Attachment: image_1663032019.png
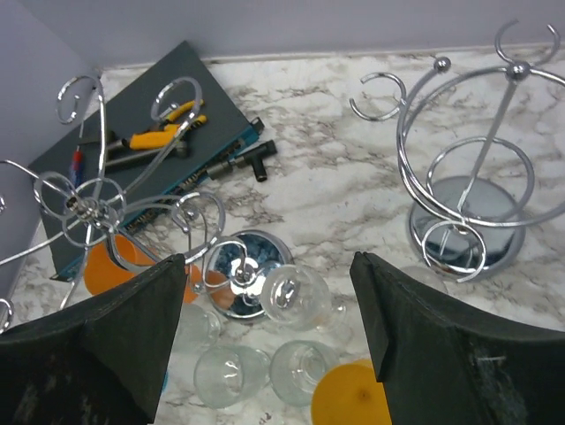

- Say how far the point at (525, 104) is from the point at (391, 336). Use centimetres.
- approximately 56.3 cm
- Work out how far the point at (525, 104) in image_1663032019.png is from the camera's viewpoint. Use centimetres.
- approximately 51.2 cm
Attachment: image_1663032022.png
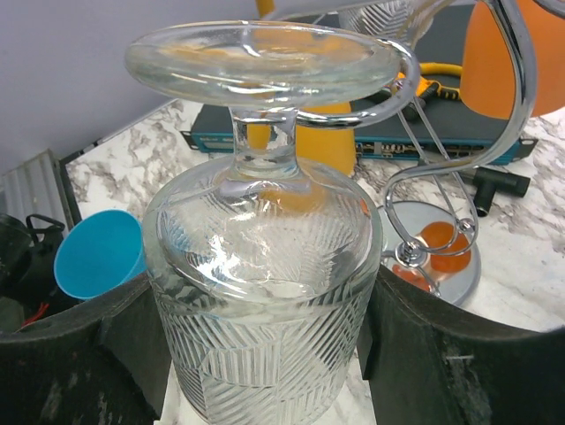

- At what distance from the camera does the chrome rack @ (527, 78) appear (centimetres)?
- approximately 15.9 cm
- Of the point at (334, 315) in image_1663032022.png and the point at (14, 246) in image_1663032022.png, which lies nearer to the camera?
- the point at (334, 315) in image_1663032022.png
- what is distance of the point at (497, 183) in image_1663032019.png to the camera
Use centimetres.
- approximately 48.8 cm
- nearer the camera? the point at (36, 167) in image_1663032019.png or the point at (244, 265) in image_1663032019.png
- the point at (244, 265) in image_1663032019.png
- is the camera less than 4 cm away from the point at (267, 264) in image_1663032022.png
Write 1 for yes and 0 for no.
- 0
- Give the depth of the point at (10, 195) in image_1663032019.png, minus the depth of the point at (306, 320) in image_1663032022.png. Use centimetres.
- 64.4 cm
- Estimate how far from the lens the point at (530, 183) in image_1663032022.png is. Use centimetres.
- approximately 42.0 cm
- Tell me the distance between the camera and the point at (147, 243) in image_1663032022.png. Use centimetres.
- approximately 8.7 cm
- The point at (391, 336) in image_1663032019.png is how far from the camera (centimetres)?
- approximately 10.1 cm
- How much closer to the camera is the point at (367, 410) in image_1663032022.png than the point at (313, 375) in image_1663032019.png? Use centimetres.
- 7.5 cm
